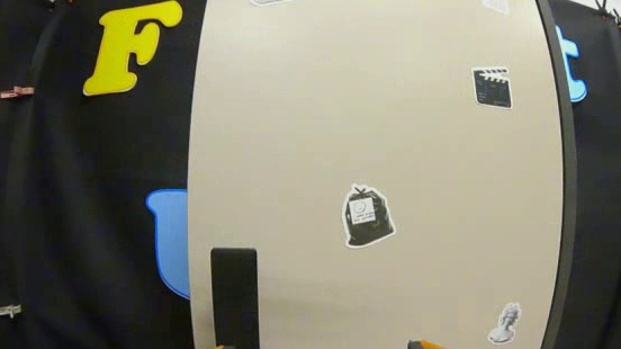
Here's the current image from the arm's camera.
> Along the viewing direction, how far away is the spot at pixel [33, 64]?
31.9 inches
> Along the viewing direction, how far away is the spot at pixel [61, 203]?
30.5 inches
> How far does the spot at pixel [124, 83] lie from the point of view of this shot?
32.5 inches
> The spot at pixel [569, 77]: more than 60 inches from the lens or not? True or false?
False
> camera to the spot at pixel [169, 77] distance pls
32.6 inches
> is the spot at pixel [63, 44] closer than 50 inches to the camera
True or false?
True
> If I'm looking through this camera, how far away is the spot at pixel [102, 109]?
32.2 inches
